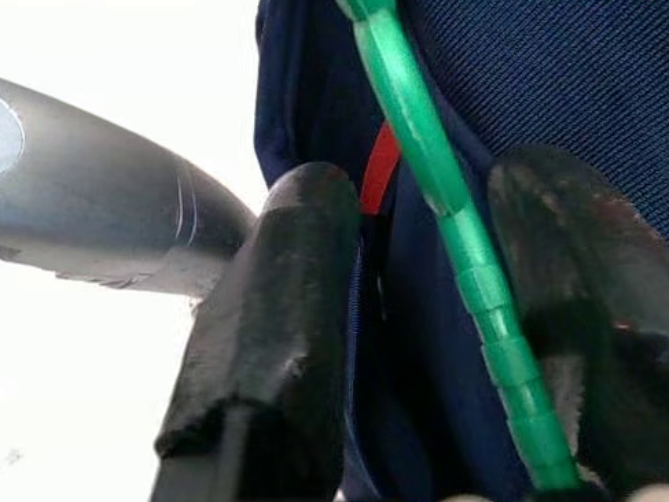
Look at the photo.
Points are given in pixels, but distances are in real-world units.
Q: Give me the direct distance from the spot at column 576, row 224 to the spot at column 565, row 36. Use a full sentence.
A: Measured in 3D, the distance from the spot at column 576, row 224 to the spot at column 565, row 36 is 4.9 cm.
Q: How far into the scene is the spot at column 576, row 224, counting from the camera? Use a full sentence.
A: Measured from the camera, the spot at column 576, row 224 is 6.7 cm away.
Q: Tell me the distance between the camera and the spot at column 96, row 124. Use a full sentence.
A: Looking through the camera, the spot at column 96, row 124 is about 27.6 cm away.
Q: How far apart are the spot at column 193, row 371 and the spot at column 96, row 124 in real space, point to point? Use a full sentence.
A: The distance separating the spot at column 193, row 371 and the spot at column 96, row 124 is roughly 24.6 cm.
